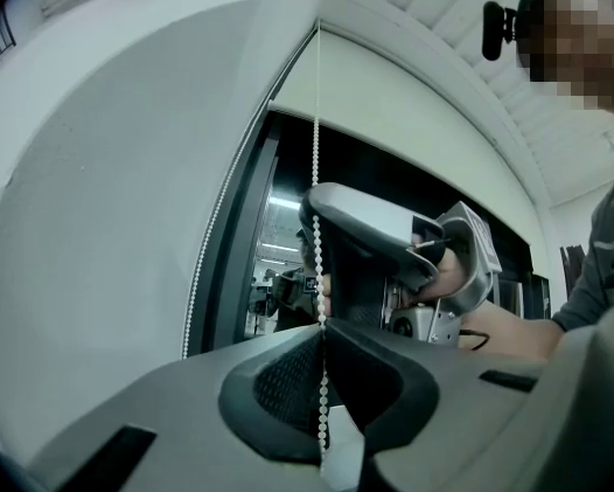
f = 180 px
What is the direct line distance between the surface at 411,234 and the surface at 459,268?
A: 4.7 inches
B: 1.3 inches
C: 2.0 inches
D: 3.1 inches
=> C: 2.0 inches
What is the direct line distance between the surface at 365,286 and the surface at 258,208?
A: 6.3 inches
B: 4.2 inches
C: 14.3 inches
D: 9.5 inches
=> D: 9.5 inches
What is the direct line distance between the surface at 402,248 and the surface at 409,298?
A: 1.3 inches
B: 0.5 inches
C: 0.8 inches
D: 2.1 inches
=> D: 2.1 inches
Which one is more distant from the lens: the surface at 258,208 or the surface at 365,286?
A: the surface at 365,286
B: the surface at 258,208
=> B: the surface at 258,208
Which one's further back, the surface at 409,298 or the surface at 459,268?
A: the surface at 409,298
B: the surface at 459,268
=> A: the surface at 409,298
Say the depth of the surface at 402,248.
A: 7.7 inches
B: 4.0 inches
=> B: 4.0 inches
Is the gap between the camera and the surface at 404,305 smaller than 10 inches?
A: No
B: Yes
=> B: Yes
